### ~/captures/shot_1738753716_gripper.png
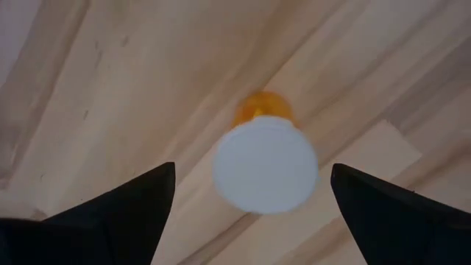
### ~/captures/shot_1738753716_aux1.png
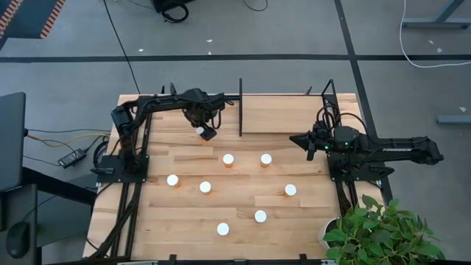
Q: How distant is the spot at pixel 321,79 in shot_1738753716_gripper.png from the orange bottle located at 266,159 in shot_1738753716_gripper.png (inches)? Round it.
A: 3
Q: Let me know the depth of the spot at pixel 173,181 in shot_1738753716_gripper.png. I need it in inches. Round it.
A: 4
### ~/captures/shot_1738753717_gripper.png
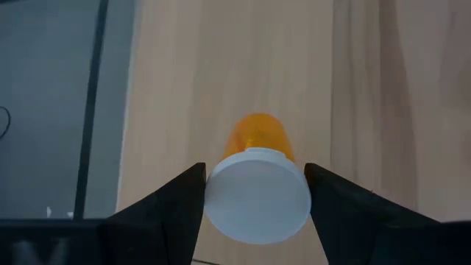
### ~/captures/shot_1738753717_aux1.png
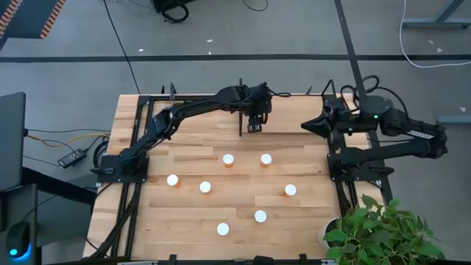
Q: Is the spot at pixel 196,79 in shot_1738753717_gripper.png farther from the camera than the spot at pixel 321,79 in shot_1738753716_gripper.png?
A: Yes.
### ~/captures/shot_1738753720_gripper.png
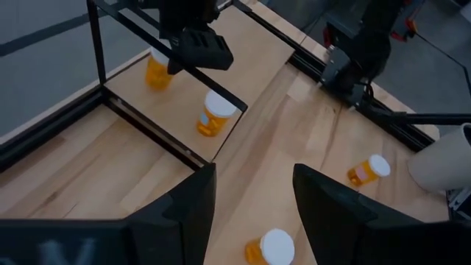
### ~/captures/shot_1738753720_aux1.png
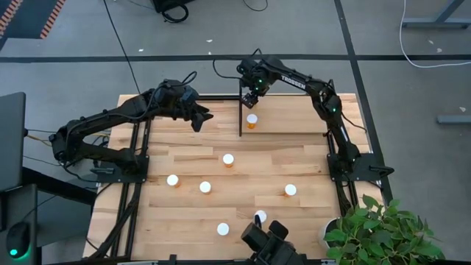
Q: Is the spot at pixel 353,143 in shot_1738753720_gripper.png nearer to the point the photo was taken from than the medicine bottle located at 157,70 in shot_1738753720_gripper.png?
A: No.
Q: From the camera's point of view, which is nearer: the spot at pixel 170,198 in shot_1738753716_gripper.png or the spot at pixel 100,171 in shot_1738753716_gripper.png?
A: spot at pixel 170,198 in shot_1738753716_gripper.png
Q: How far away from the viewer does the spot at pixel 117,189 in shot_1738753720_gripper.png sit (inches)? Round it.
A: 13
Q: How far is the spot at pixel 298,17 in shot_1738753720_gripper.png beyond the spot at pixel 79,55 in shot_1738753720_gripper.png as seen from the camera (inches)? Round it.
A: 47
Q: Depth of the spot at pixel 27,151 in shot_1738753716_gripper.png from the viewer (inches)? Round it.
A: 7
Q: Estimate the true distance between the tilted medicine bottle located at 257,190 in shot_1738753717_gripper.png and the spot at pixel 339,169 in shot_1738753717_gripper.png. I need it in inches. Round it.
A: 6
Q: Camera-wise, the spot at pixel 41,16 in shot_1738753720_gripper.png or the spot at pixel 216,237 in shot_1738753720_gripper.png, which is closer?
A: spot at pixel 216,237 in shot_1738753720_gripper.png
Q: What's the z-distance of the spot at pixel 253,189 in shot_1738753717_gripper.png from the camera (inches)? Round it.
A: 4
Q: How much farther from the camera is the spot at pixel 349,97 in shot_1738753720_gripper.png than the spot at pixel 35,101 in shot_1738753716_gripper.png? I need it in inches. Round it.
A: 18
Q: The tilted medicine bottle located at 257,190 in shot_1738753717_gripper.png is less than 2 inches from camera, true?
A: No.
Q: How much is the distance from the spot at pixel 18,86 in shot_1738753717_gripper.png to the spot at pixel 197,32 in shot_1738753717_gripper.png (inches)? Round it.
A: 78
